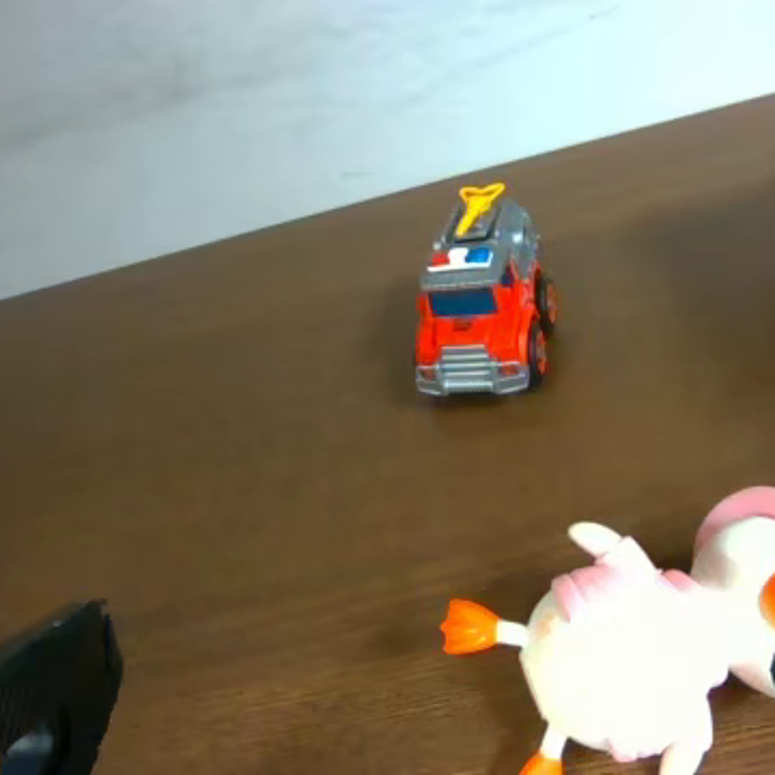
How far to the left or right of where the gripper is pointing is the red toy fire truck?
right 1.6 cm
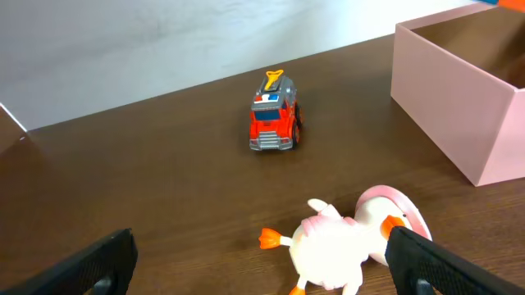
How far to the left or right of where the gripper is pointing is the red toy fire truck?
right 1.6 cm
